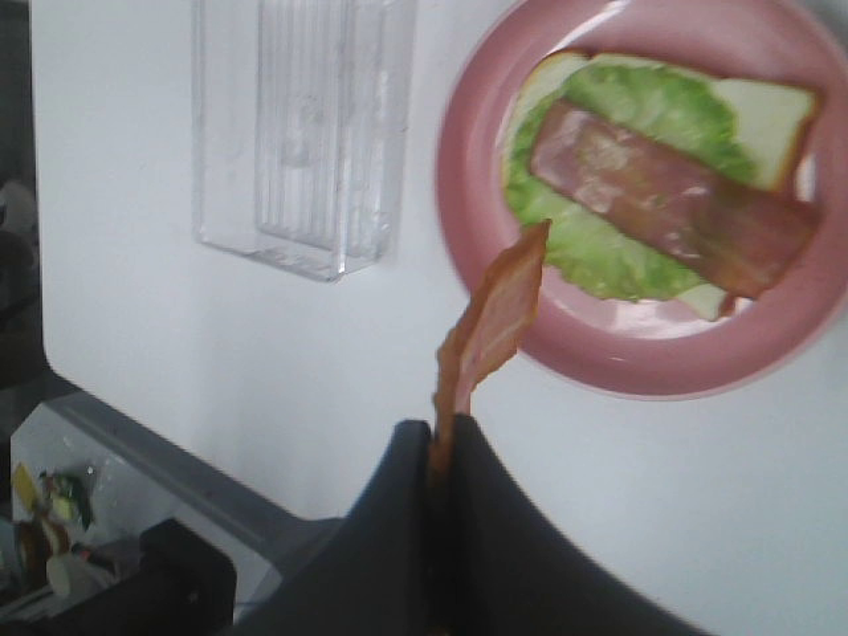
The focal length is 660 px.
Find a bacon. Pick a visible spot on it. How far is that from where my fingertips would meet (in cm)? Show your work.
Where the fingertips would meet: pixel (424, 465), depth ≈ 12.0 cm
Bacon: pixel (734, 232), depth ≈ 28.6 cm
Ahead = object depth − fingertip depth = 28.6 − 12.0 = 16.6 cm
Right of the fingertips ≈ 13.3 cm
Down from the fingertips ≈ -5.7 cm
Straight-line distance = √(ahead² + right² + down²) = √(16.6² + 13.3² + (-5.7)²) = 22.0 cm
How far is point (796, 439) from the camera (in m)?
0.312
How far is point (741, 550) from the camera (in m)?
0.334
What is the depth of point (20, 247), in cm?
192.5
